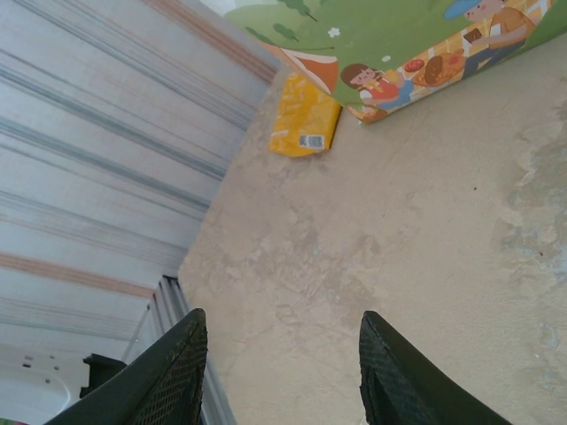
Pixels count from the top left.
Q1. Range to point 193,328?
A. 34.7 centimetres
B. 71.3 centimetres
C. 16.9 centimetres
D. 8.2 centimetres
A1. D

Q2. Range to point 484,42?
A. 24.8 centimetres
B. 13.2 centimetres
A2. A

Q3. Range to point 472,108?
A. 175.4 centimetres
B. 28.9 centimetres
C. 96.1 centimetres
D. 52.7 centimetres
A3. B

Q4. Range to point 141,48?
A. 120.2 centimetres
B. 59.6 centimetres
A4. B

